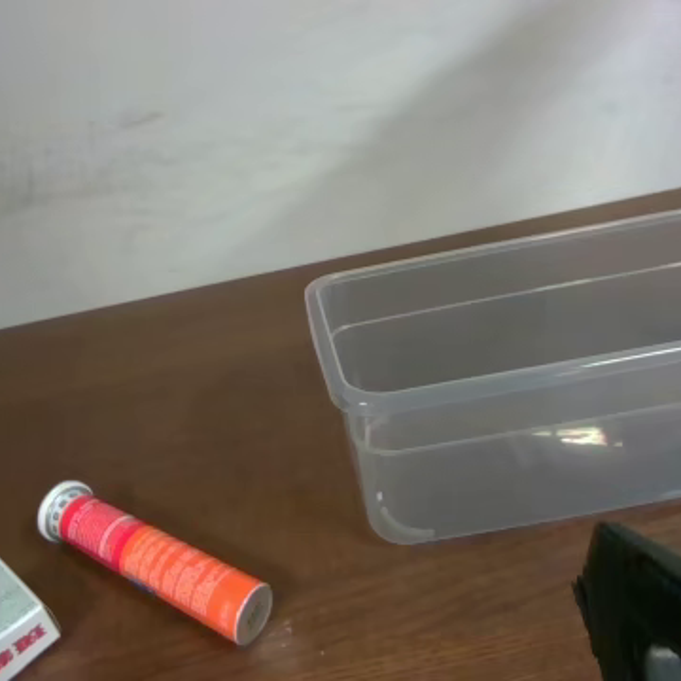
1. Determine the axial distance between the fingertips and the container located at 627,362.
14.8 cm
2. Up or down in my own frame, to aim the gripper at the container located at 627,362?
down
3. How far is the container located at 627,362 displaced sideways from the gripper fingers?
13.6 cm to the right
